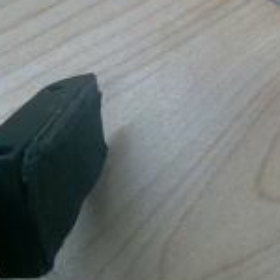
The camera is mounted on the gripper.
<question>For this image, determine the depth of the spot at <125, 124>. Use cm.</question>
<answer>10.9 cm</answer>
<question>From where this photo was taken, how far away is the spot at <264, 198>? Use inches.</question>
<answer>3.8 in</answer>
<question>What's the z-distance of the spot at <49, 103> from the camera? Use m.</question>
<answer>0.085 m</answer>
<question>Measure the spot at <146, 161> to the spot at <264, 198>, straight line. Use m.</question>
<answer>0.031 m</answer>
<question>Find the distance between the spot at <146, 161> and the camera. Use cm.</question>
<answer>10.5 cm</answer>
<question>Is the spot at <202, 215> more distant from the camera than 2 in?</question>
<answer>Yes</answer>
